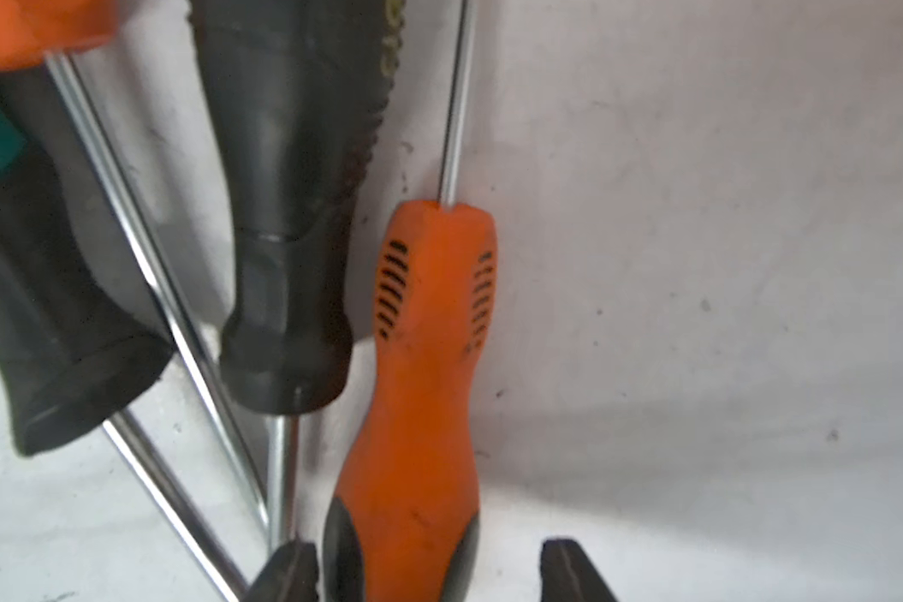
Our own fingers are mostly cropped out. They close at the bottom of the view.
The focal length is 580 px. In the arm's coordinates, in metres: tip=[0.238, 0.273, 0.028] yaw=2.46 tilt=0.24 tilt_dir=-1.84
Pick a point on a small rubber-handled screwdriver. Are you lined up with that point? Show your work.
Small rubber-handled screwdriver: at (410, 486)
Going straight down, the gripper lands at: (434, 572)
Gap right in the image: about -0.003 m
Gap up in the image: about 0.020 m
Image right, in the arm's axes = (cos(yaw), sin(yaw)) = (cos(2.46), sin(2.46)) = (-0.777, 0.630)
Image up, in the arm's axes = (-sin(yaw), cos(yaw)) = (-0.630, -0.777)
Move = gap right * image right + gap up * image up = -0.003 * (-0.777, 0.630) + 0.020 * (-0.630, -0.777) = (-0.010, -0.017) m
Target = tip + move = (0.238, 0.273) + (-0.010, -0.017) = (0.228, 0.256) m
Length of the move = sqrt((-0.010)^2 + (-0.017)^2) = 0.01972 m
Lined up (within 0.02 m)? 0.01972 < 0.02, so yes
